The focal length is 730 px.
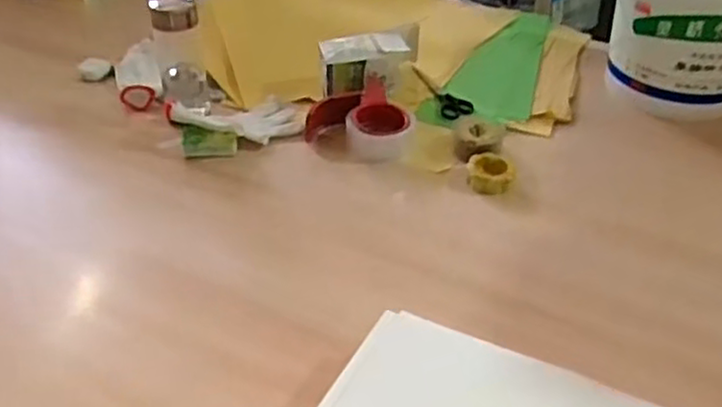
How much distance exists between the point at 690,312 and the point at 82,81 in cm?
94.3

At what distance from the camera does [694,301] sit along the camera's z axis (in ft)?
2.715

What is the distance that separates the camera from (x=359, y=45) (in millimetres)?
1092

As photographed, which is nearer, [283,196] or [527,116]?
[283,196]

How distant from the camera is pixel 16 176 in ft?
3.257

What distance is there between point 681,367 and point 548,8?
2.866 feet

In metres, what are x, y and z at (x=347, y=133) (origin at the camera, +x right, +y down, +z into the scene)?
(-0.020, -0.098, 1.033)

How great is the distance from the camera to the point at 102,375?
2.448 ft

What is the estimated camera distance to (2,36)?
1.366 meters

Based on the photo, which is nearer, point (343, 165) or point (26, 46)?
point (343, 165)

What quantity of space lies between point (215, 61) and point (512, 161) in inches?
19.51

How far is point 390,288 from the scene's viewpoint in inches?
32.49

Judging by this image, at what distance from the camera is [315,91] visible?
3.795 feet

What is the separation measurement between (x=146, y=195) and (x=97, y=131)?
188 mm

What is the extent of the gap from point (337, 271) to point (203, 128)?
0.313 meters

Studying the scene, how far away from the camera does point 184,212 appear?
93.4 centimetres

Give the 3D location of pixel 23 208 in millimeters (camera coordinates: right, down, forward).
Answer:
(-430, 7, 931)

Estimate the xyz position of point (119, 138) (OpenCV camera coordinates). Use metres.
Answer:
(-0.351, -0.094, 1.061)

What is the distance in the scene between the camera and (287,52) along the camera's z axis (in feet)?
3.896

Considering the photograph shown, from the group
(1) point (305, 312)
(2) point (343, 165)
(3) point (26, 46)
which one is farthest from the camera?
(3) point (26, 46)

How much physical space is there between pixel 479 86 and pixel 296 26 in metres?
0.320

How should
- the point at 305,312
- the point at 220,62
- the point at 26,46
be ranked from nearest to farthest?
1. the point at 305,312
2. the point at 220,62
3. the point at 26,46

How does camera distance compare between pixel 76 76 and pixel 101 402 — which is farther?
pixel 76 76
